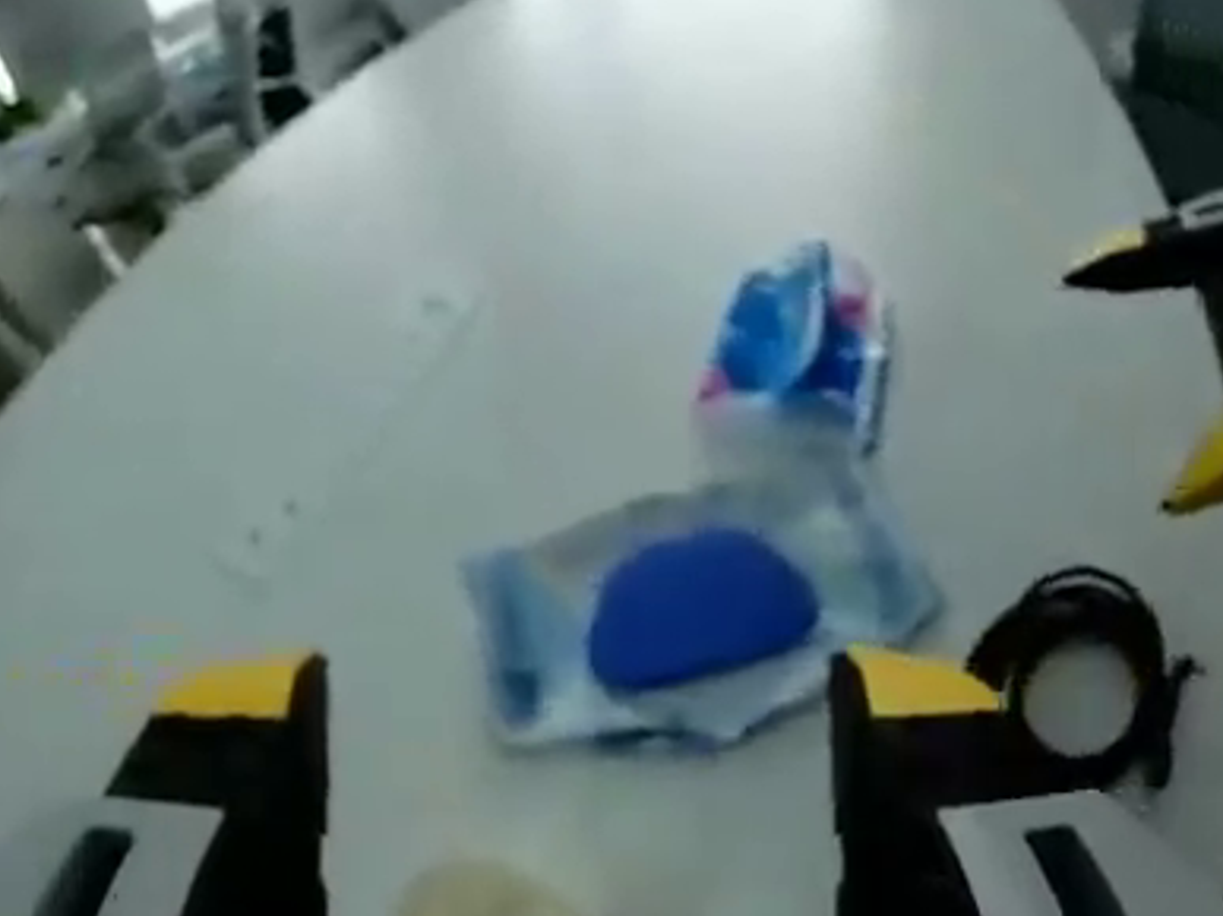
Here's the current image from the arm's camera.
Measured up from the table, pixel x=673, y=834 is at 0.0 cm.
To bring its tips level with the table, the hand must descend 19.1 cm.
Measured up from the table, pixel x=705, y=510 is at 1.5 cm.
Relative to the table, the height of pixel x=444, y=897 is 8.0 cm.
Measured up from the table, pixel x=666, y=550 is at 1.5 cm.
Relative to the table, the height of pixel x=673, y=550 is 1.5 cm.
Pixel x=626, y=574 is 1.6 cm above the table.
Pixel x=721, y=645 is 1.5 cm above the table.
